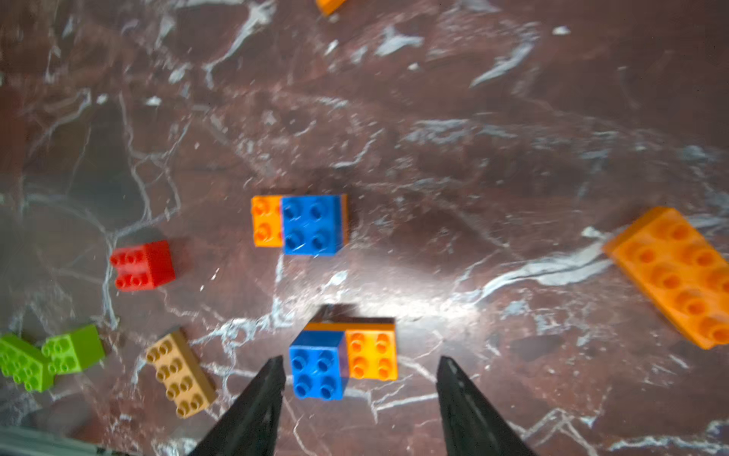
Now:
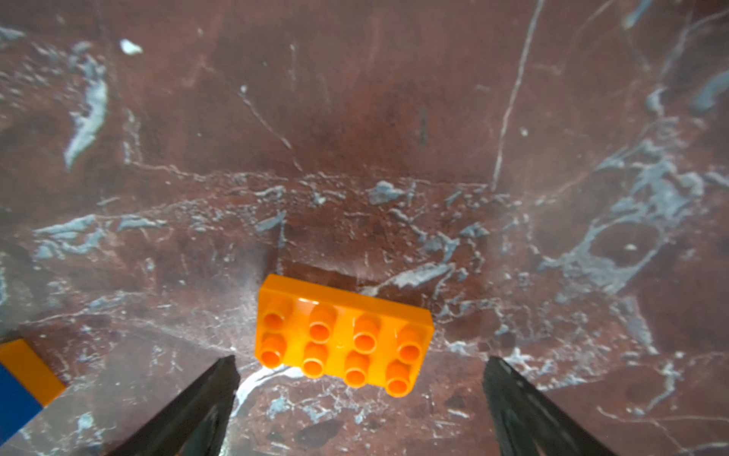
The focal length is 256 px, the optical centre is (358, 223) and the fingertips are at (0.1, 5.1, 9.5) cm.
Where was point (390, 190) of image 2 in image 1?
[696, 152]
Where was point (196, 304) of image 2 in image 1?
[499, 201]
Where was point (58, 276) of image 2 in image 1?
[409, 155]
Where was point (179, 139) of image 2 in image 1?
[560, 87]
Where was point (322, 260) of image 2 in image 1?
[618, 191]
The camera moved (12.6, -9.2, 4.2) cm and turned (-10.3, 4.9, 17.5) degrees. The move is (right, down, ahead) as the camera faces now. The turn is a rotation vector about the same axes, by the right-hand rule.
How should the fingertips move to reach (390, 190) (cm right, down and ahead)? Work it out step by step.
Match in image 1: (696, 152)
Lens distortion: small
Corrected for the turn = (696, 152) rotated by (10.3, -4.9, -17.5) degrees = (629, 12)
Parallax in x = 629 - 390 = 239 px
Pixels from centre = 629 - 358 = 271 px
Depth = (focal length * move right - pixels from centre * move ahead) / parallax = (256 * 12.6 - 271 * 4.2) / 239 = (3225.6 - 1138.2) / 239 = 2087.4 / 239 = 8.7 cm
Right of the camera = (x - centre x) * depth / focal length = (390 - 358) * 8.7 / 256 = 1.1 cm
Down from the camera = (y - centre y) * depth / focal length = (190 - 223) * 8.7 / 256 = -1.1 cm
Offset = (right, down, depth) - fingertips = (1.1, -1.1, 8.7) - (0.1, 5.1, 9.5) = (1.0, -6.2, -0.8) cm
Is that point where the fingertips would close? no
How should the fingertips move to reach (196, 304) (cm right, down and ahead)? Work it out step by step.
Match in image 1: (499, 201)
Lens distortion: small
Corrected for the turn = (499, 201) rotated by (10.3, -4.9, -17.5) degrees = (458, 117)
Parallax in x = 458 - 196 = 262 px
Pixels from centre = 458 - 358 = 100 px
Depth = (focal length * move right - pixels from centre * move ahead) / parallax = (256 * 12.6 - 100 * 4.2) / 262 = (3225.6 - 420) / 262 = 2805.6 / 262 = 10.7 cm
Right of the camera ~ -6.8 cm
Down from the camera ~ 3.2 cm
Offset = (right, down, depth) - fingertips = (-6.8, 3.2, 10.7) - (0.1, 5.1, 9.5) = (-6.9, -1.9, 1.2) cm
Is that point where the fingertips would close? no
